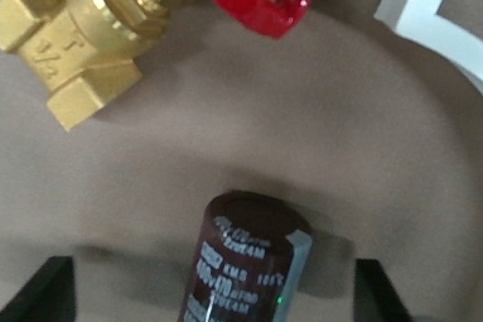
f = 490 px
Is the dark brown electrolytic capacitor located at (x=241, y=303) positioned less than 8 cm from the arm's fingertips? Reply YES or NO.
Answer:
YES
